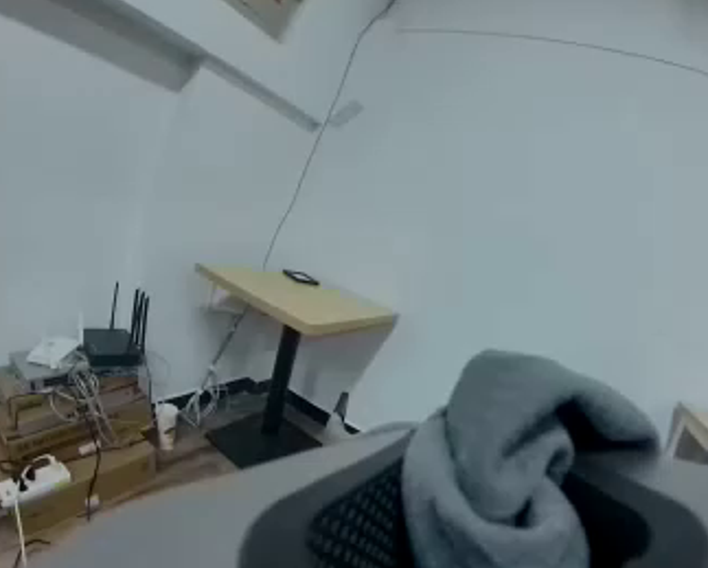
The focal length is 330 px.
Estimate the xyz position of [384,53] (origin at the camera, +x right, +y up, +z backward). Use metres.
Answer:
(0.085, 1.102, -1.406)

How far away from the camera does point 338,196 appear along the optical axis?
1.527 m

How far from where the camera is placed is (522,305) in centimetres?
107.8

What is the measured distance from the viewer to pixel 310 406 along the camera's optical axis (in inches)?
62.72

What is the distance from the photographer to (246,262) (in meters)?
1.497

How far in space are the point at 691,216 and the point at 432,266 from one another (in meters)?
1.007

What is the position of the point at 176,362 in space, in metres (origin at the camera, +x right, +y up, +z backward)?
(-0.726, -0.312, -1.344)

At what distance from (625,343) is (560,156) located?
73.8 cm

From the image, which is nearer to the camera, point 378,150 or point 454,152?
point 454,152

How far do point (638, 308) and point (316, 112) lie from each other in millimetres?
1534

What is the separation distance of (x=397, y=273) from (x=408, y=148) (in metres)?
0.539

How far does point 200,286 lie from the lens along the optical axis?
4.427 feet

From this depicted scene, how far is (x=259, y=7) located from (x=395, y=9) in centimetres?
75.6

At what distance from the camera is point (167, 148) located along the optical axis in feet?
3.544

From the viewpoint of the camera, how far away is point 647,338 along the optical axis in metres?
0.826

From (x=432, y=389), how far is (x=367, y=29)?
1686mm

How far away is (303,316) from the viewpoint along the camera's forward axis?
922mm

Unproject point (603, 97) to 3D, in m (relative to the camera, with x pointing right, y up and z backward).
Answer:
(0.895, 0.728, -0.895)

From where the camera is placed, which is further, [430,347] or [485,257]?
[430,347]

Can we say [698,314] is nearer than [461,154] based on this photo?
Yes

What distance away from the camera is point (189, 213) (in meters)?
1.224
